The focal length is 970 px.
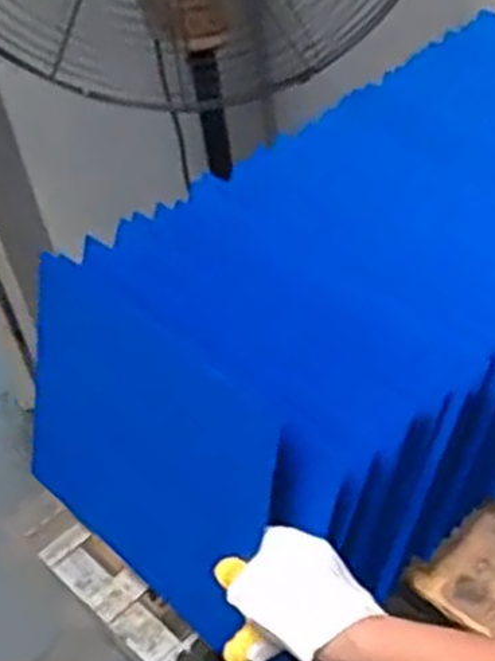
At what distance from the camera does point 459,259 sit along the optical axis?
73.1 cm

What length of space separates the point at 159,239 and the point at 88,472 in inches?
7.58

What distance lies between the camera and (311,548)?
58.0 cm

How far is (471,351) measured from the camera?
674mm

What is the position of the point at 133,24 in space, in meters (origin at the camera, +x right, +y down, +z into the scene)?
(-0.138, -0.373, 1.246)

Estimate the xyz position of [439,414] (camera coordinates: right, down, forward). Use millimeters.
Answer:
(131, 58, 655)

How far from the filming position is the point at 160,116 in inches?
54.56

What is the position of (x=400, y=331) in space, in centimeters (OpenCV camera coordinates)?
(11.3, 0.1, 71.6)

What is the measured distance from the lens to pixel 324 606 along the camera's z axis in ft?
1.772

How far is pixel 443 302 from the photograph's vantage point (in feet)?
2.351

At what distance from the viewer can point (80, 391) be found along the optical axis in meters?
0.776

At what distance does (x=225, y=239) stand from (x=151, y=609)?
0.975ft

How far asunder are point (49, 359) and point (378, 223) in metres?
0.280

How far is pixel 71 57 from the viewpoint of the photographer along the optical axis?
4.096 ft

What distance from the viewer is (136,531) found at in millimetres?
757
